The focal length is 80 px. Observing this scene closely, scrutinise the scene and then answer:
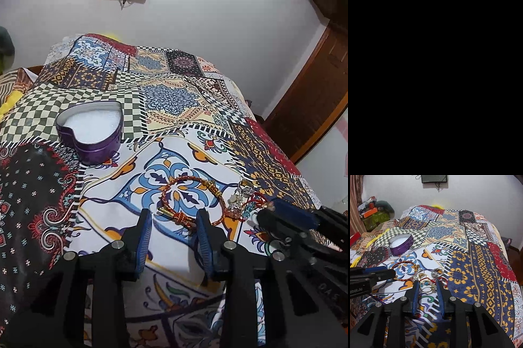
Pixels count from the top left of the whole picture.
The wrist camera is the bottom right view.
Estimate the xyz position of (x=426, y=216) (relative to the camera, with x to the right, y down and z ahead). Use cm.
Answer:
(-6.3, -33.3, 54.0)

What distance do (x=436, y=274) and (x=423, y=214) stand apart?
538mm

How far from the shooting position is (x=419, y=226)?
464 millimetres

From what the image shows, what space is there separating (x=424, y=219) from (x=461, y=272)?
1.594 ft

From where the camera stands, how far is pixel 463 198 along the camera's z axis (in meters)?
0.967

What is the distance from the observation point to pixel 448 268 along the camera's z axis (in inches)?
6.69

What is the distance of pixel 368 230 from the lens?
3.964ft

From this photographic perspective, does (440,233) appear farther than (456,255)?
Yes

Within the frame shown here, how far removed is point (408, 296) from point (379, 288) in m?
0.082

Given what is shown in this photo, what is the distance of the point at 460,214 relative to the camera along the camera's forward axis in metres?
0.644

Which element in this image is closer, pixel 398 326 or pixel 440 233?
pixel 398 326

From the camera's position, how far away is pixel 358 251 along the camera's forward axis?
1.663ft

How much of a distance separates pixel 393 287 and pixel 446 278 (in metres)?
0.097

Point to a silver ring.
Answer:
(436, 273)

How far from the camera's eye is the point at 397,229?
42.0 cm

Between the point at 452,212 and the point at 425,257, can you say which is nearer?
the point at 425,257

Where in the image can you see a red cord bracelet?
[443, 280]

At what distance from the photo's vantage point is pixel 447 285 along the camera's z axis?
0.450 ft

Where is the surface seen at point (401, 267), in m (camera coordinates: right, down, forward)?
(-0.078, 0.013, 0.171)
